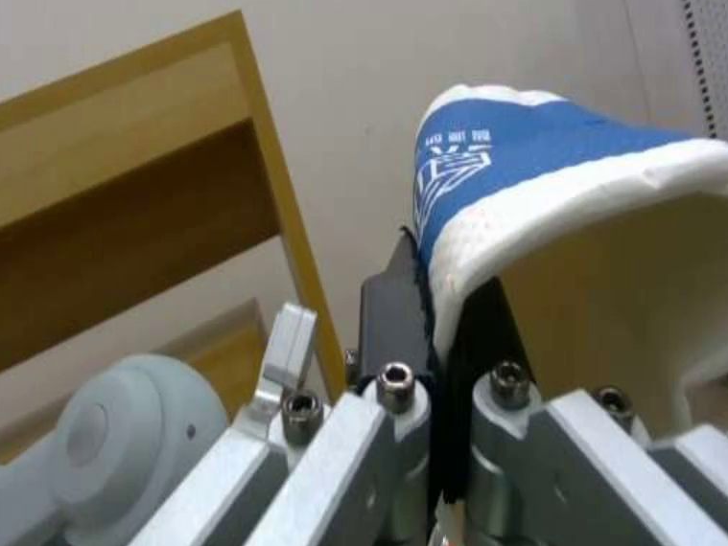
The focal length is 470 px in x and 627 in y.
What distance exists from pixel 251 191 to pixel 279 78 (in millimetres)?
489

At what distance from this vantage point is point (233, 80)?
56.5cm

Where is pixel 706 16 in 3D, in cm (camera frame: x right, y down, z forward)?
(66.1, -37.2, 86.3)

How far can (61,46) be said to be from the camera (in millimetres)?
1157

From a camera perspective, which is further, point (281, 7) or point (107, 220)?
point (281, 7)

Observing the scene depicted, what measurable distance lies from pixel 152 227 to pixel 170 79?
0.337 meters

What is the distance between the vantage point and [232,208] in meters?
0.874

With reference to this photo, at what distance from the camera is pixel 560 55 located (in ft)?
4.602

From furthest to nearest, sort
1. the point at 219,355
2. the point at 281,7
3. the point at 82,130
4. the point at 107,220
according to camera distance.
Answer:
the point at 281,7, the point at 107,220, the point at 219,355, the point at 82,130

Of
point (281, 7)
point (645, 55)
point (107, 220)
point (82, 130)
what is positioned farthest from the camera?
point (281, 7)

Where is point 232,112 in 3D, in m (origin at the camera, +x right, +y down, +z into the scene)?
(-0.160, -0.147, 0.570)

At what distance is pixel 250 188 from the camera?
2.811 ft

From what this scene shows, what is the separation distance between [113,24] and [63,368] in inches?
25.33

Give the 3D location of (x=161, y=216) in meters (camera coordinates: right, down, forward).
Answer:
(-0.353, -0.074, 0.824)

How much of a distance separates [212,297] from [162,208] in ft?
1.453

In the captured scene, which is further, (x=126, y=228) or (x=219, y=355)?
(x=126, y=228)

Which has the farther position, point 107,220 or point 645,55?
point 645,55

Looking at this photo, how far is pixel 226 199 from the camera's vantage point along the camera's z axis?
85.4cm

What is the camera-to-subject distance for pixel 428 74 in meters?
1.333

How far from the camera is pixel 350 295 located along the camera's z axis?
1.335 meters

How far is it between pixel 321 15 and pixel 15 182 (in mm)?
905

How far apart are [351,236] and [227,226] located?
492 mm

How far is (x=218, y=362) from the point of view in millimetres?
659
